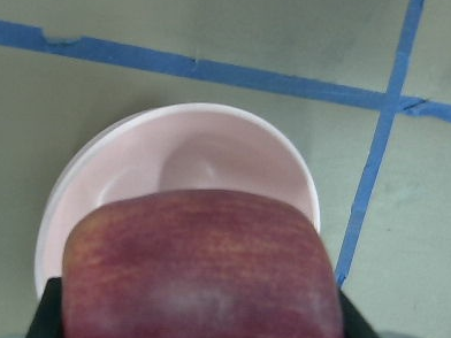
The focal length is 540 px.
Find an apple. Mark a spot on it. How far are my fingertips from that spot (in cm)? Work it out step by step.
Where the fingertips would meet: pixel (189, 304), depth ≈ 15.9 cm
Apple: pixel (201, 310), depth ≈ 12.1 cm
Ahead = object depth - fingertip depth = 12.1 - 15.9 = -3.8 cm
Right of the fingertips ≈ 0.0 cm
Down from the fingertips ≈ -0.8 cm
Straight-line distance = √(ahead² + right² + down²) = √((-3.8)² + 0.0² + (-0.8)²) = 3.9 cm
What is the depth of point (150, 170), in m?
0.255
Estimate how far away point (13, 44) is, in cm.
22.3
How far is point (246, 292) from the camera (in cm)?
12.2
